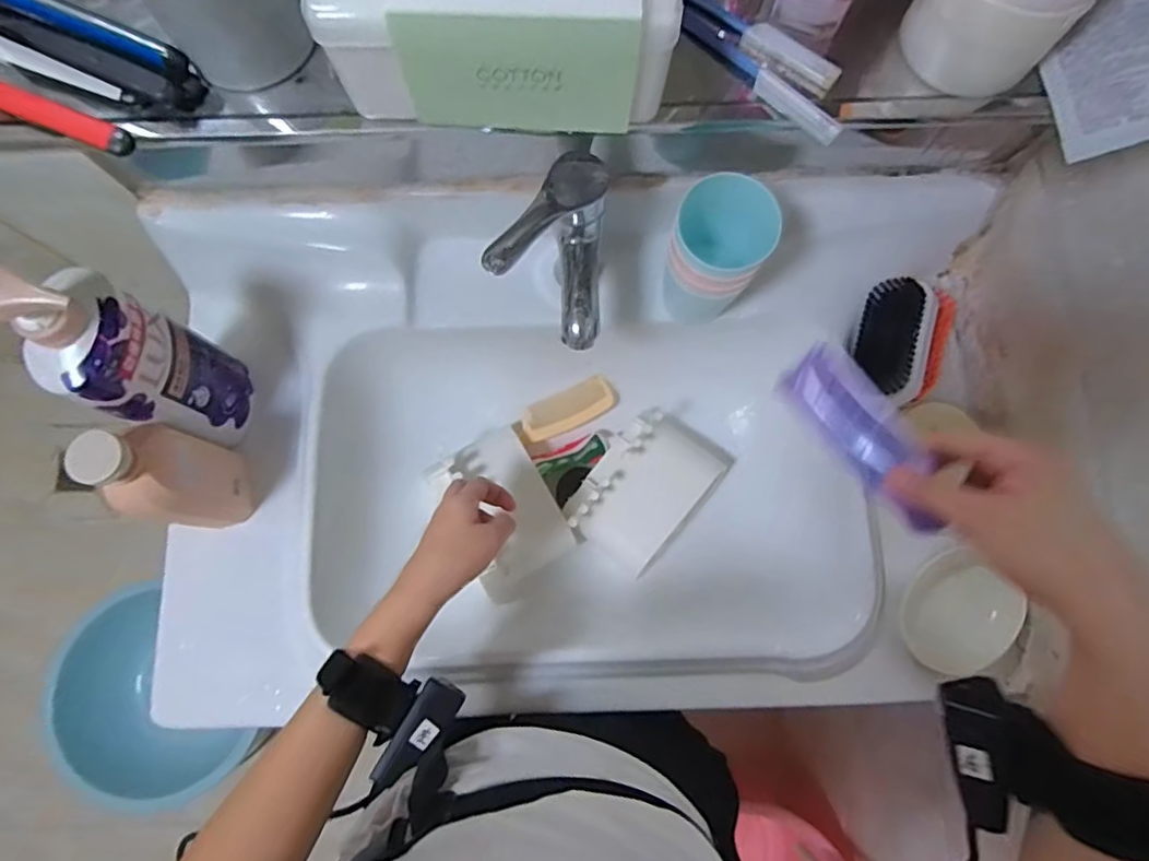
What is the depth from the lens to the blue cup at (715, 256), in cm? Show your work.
Edge pixels: (714, 173), (714, 317)
Actual size across the line of sight ≈ 13.0 cm
Apparent size = 317 - 173 = 144 px
Focal length ≈ 620 px
Distance from the camera = focal length · actual size / apparent size = 620 · 13.0 / 144 = 56.0 cm
